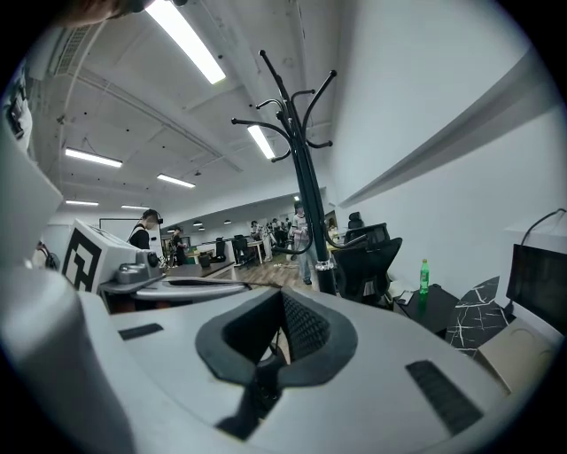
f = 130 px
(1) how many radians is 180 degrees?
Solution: 180 degrees is pi radians, or about 3.14.
(2) How far does the point at <261, 264> lie from the point of view of this shot? Round it.
Solution: 14ft
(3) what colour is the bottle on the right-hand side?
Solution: The bottle is green.
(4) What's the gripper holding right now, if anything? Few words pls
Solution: Nothing that I can see
(5) The point at <195, 134> is how far from the camera? Round it.
Solution: 7ft
(6) What's the z-distance of the point at <287, 273> from the camera? Round it.
Solution: 10ft
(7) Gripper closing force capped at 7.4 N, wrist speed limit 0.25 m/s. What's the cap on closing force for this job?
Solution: 7.4 N
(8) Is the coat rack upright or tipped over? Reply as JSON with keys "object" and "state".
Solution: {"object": "coat rack", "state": "upright"}
(9) How far does the spot at <301, 168> sit from the point at <270, 176>? Round it.
Solution: 13ft
